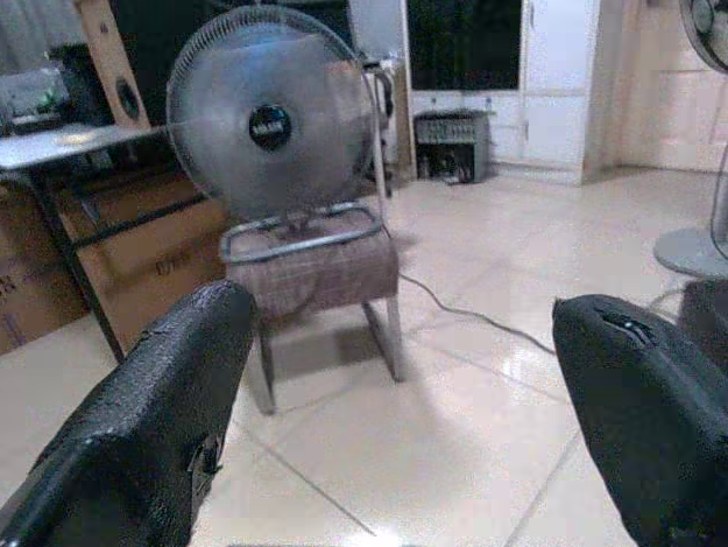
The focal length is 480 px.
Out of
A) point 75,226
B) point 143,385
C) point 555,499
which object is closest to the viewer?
point 143,385

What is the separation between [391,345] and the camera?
47.74 inches

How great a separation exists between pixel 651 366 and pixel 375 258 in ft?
3.300

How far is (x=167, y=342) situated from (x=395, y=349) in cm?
116.0

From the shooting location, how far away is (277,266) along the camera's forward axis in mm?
1060

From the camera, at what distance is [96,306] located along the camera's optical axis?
125.6cm

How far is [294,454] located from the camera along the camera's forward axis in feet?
3.649

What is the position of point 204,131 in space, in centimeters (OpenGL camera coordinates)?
(-34.3, 30.6, -102.6)

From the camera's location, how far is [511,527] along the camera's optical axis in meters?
0.902

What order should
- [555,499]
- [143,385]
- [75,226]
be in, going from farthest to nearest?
[75,226] > [555,499] > [143,385]

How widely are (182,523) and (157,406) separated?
2.1cm

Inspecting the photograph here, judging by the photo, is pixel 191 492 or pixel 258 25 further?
pixel 258 25

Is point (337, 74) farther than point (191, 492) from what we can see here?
Yes

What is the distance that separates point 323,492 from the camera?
1013mm

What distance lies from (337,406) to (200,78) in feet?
2.714

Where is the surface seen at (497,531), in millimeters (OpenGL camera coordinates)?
(254, -488, -901)

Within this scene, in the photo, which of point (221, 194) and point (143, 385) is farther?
point (221, 194)

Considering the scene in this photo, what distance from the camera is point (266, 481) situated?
105.8 centimetres

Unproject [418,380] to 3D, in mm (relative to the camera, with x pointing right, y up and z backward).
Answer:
(146, -285, -1270)

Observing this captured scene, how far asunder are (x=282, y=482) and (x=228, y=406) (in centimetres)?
107.0

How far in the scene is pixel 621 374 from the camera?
0.077 meters

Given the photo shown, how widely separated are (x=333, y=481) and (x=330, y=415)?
191mm

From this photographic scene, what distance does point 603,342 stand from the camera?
80mm
